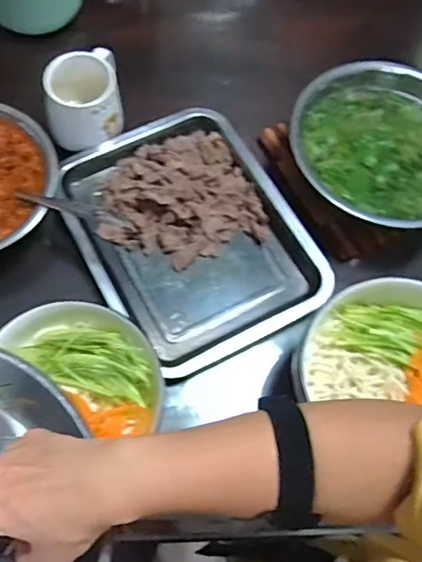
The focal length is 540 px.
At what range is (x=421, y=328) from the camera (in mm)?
562

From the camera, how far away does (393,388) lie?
0.528m

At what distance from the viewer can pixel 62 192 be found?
0.644m

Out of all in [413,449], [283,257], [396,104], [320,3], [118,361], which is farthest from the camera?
[320,3]

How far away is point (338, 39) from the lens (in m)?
1.266

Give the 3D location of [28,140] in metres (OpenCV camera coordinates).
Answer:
(-0.218, -0.167, 0.629)

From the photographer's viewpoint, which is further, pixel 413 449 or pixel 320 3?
pixel 320 3

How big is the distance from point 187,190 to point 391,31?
83.1cm

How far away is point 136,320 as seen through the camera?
599 millimetres

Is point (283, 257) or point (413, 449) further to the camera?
point (283, 257)

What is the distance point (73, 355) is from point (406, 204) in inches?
16.31

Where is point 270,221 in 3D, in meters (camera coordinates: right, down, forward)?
(0.069, -0.071, 0.673)

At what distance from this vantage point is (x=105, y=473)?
33.1cm

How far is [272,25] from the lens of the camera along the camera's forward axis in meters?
1.252

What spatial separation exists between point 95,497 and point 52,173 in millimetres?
391

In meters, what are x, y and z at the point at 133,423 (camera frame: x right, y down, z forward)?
(-0.076, 0.138, 0.517)

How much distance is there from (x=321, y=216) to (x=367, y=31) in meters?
0.743

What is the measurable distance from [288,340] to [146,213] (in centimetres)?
22.0

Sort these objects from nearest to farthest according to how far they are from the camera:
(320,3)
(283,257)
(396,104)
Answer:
(283,257) < (396,104) < (320,3)

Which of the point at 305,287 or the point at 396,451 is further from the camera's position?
the point at 305,287

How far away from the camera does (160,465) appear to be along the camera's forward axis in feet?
1.099

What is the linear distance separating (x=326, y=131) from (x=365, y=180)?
3.06 inches

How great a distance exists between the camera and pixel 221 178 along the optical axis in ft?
2.175
